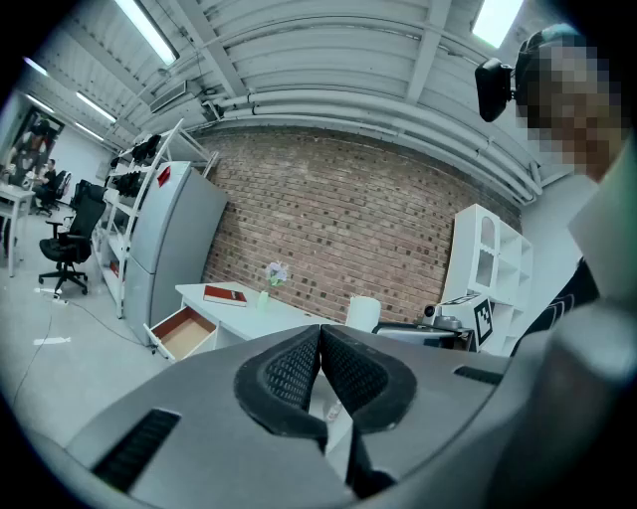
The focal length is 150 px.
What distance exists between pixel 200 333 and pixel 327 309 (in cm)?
96.1

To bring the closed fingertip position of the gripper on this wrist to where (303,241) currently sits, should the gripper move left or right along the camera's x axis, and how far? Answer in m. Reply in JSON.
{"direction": "left", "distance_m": 0.149}

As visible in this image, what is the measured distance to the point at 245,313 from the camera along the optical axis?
81.1 centimetres

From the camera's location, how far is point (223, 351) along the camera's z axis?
6.2cm

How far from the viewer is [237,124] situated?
1643 mm

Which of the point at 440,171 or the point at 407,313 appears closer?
the point at 407,313

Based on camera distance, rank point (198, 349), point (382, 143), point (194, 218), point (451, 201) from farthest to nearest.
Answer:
point (382, 143) > point (451, 201) > point (194, 218) > point (198, 349)

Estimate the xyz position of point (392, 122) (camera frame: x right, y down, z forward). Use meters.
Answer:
(0.735, -1.303, 1.132)

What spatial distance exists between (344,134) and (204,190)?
155.0cm

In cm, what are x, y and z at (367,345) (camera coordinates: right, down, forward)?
(2.7, 5.1, 7.2)

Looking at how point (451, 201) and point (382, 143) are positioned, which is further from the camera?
point (382, 143)

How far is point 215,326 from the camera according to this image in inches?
30.30

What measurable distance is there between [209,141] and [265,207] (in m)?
1.708

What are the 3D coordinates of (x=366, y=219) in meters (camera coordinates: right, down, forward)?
(0.423, -0.299, 1.283)

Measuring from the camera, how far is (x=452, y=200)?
4.004ft

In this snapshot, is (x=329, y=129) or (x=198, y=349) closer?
(x=198, y=349)

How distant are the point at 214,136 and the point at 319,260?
97.42 inches

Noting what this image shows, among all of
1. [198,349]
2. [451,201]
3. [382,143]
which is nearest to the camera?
[198,349]

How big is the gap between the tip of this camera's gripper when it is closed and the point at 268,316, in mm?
925

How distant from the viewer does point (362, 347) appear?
71 mm

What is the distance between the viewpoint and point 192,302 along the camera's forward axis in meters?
0.724

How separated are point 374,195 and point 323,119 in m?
0.988

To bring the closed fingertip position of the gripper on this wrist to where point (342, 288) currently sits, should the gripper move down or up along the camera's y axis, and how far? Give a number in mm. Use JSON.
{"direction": "down", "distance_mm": 249}

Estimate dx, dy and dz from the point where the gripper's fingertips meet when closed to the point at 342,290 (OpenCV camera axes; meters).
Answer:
(0.192, 0.266, 1.119)

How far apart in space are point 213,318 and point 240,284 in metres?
0.630

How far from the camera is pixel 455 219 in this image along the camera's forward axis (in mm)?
1144

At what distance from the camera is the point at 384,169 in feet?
4.358
